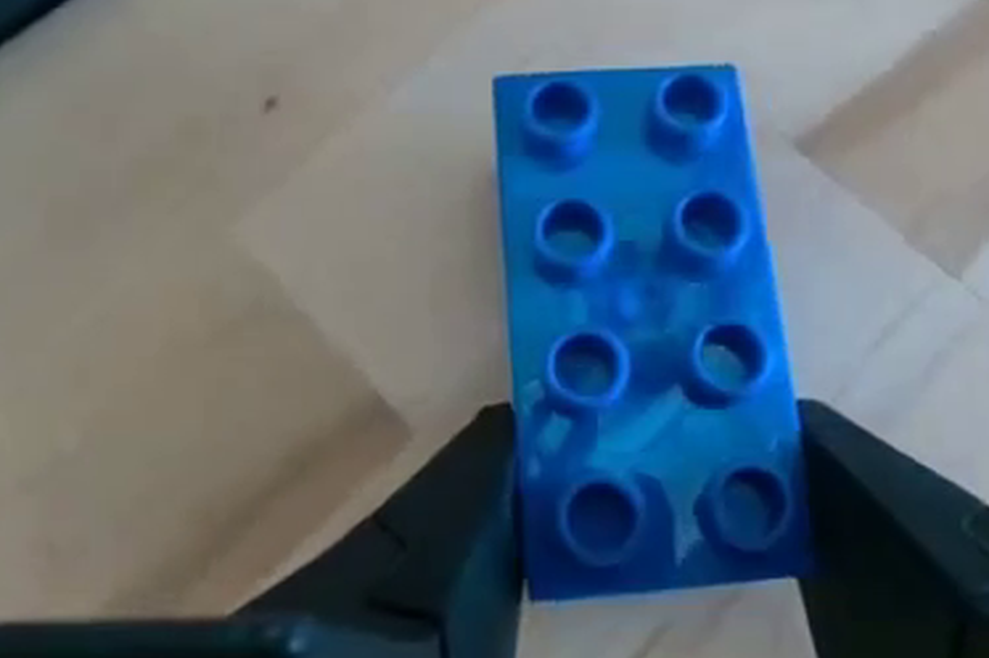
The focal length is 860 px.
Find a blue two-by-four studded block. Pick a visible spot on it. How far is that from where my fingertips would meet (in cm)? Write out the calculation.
Where the fingertips would meet: at (655, 441), depth ≈ 10.9 cm
Blue two-by-four studded block: at (665, 503), depth ≈ 8.9 cm
Ahead = object depth − fingertip depth = 8.9 − 10.9 = -2.0 cm
Right of the fingertips ≈ -0.1 cm
Down from the fingertips ≈ 0.3 cm
Distance = √(ahead² + right² + down²) = √((-2.0)² + (-0.1)² + 0.3²) = 2.0 cm
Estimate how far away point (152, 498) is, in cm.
11.2
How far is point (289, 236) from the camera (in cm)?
12.5
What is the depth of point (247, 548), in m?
0.110
